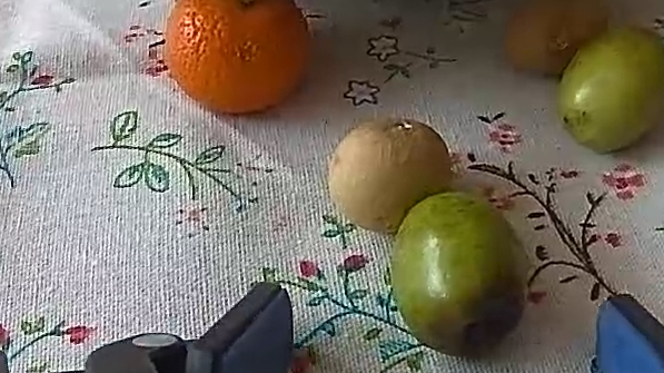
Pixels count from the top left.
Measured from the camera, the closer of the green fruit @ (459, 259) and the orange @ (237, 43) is the green fruit.
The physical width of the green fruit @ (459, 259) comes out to 26mm.
